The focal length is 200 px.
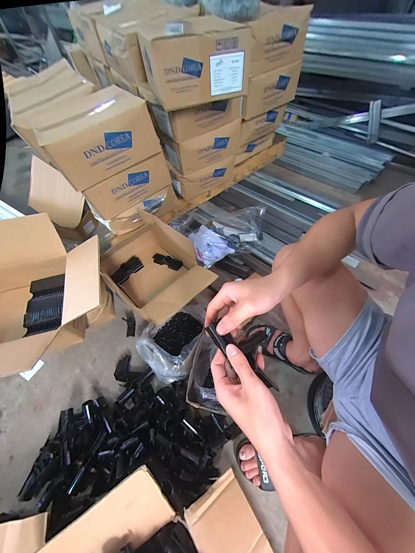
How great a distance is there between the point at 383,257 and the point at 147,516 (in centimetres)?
66.3

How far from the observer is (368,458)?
34.8 centimetres

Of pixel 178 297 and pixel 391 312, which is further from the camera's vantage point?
pixel 391 312

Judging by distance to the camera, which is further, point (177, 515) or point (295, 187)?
point (295, 187)

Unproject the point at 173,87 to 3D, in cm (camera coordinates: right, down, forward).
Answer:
(-9.2, -51.2, 53.0)

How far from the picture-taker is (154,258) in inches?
34.09

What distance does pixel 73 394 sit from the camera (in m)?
0.654

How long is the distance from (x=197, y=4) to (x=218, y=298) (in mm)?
1102

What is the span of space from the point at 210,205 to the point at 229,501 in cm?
107.4

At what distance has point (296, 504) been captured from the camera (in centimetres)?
19.8

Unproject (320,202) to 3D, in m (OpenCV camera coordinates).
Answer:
(0.590, -0.389, 1.020)

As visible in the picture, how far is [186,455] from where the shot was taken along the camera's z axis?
0.502 m

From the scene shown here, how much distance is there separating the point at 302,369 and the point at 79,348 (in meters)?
0.810

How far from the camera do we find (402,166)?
4.327 feet

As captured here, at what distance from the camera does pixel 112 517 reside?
1.230 ft

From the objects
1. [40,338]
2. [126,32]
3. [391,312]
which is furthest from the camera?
[391,312]

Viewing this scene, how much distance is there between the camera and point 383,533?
0.809 feet

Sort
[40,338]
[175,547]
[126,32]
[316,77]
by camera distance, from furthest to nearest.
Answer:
[316,77], [126,32], [40,338], [175,547]

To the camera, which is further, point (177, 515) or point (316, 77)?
point (316, 77)

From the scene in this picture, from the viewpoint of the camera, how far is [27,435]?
60.5 centimetres

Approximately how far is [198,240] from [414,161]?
163.4 cm

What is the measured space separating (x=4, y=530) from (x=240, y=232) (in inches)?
40.95

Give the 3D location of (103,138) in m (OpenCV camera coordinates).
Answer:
(-0.291, -0.387, 0.547)
